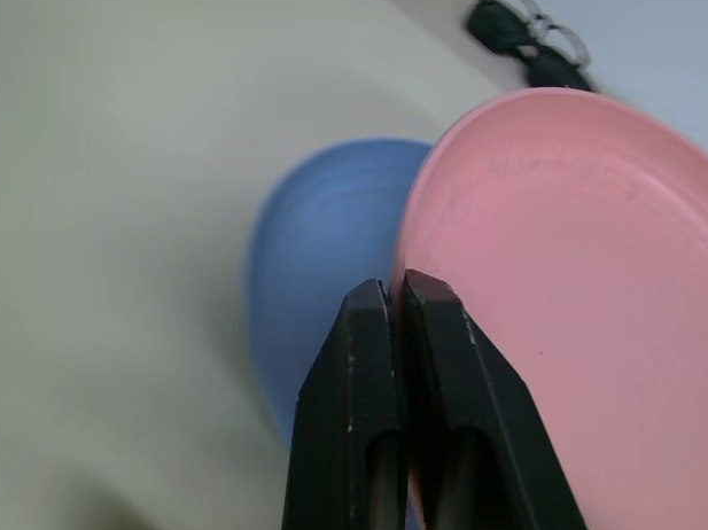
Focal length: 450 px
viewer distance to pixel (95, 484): 0.117 m
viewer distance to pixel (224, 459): 0.135 m
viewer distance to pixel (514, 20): 0.468 m
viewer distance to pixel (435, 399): 0.063 m
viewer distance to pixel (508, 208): 0.150 m
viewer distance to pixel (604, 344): 0.140 m
